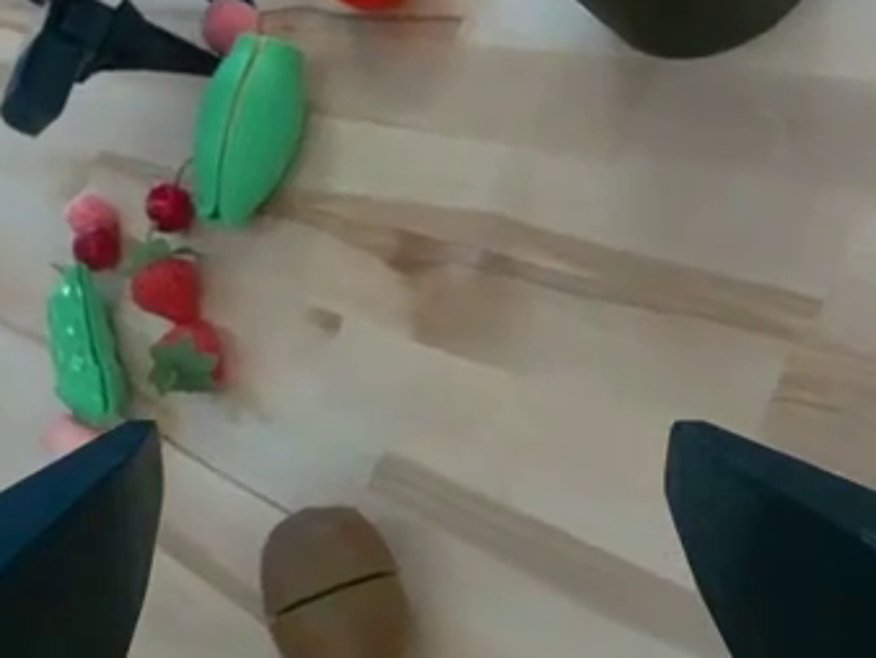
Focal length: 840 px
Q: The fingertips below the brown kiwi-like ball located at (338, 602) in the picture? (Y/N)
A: N
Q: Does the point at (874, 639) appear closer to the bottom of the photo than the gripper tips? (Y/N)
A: Y
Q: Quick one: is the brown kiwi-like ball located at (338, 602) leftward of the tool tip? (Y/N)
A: Y
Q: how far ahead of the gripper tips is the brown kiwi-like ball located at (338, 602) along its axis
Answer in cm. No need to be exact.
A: 13 centimeters
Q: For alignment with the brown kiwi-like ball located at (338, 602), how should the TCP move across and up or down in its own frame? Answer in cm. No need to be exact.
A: left: 2 centimeters, down: 14 centimeters
